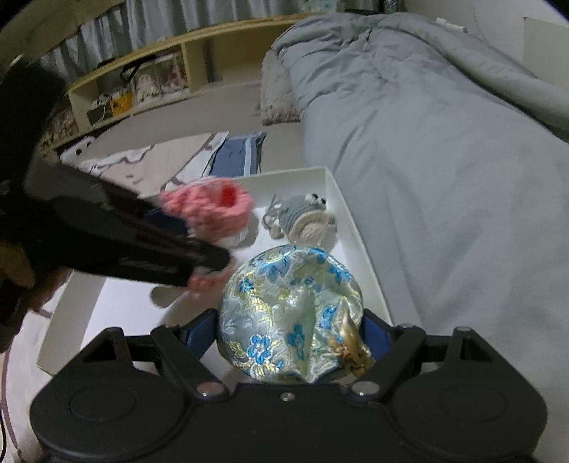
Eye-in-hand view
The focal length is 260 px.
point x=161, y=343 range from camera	7.6 cm.
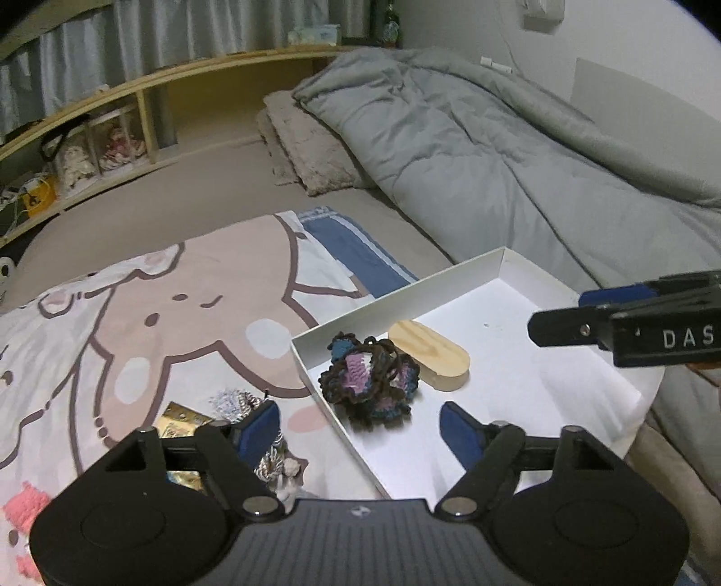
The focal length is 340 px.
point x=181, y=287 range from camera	42.4 cm.
